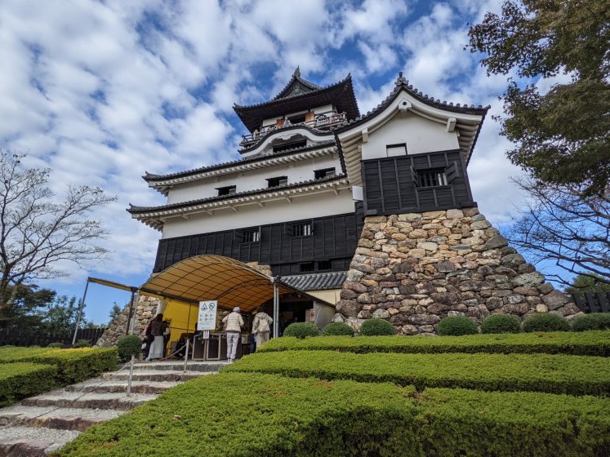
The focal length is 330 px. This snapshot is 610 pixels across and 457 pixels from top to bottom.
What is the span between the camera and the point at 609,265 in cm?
1449

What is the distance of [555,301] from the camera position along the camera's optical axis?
8767 millimetres

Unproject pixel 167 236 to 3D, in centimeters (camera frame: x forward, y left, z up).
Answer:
(1860, 765, -43)

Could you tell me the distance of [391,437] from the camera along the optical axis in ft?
13.3

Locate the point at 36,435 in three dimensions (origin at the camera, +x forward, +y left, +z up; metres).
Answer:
(5.34, 4.26, -3.28)

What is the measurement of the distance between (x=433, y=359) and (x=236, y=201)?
13.1 meters

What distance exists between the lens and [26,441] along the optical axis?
5000 mm

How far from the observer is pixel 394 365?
580 cm

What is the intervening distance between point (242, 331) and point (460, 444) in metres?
11.4

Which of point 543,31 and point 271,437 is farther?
point 543,31

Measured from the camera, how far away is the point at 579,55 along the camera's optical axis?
21.0ft

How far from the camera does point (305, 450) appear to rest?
378cm

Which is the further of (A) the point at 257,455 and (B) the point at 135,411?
(B) the point at 135,411

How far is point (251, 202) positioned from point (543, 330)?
13.1 m

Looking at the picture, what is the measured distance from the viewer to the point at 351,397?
451 cm

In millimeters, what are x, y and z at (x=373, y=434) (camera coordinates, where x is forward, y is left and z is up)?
(4163, -874, -2620)

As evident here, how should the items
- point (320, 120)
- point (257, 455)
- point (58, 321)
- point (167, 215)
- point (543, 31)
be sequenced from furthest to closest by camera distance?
1. point (58, 321)
2. point (320, 120)
3. point (167, 215)
4. point (543, 31)
5. point (257, 455)

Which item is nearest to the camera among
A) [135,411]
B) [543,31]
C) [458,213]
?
[135,411]

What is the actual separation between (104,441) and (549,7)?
35.9 feet

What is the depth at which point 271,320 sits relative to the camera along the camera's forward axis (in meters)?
10.9

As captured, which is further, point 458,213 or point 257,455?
point 458,213

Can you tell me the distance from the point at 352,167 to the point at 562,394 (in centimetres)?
1097

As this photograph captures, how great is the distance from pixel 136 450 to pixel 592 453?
4664mm
